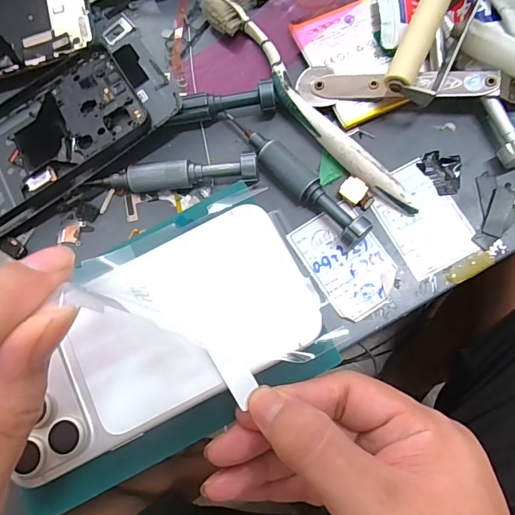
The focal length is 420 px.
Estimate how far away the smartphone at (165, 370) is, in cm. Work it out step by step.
Opposite edges: (13, 475), (319, 308)
True size across the line of sight ≈ 16.6 cm
Size in the image = sqrt((319 - 13)^2 + (475 - 308)^2) = 349 px
Depth = focal length * true size / size in the image = 420 * 16.6 / 349 = 20.0 cm
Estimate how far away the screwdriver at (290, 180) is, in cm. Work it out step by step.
Opposite edges: (226, 112), (362, 238)
True size across the line of sight ≈ 10.2 cm
Size in the image = sqrt((362 - 226)^2 + (238 - 112)^2) = 185 px
Depth = focal length * true size / size in the image = 420 * 10.2 / 185 = 23.2 cm
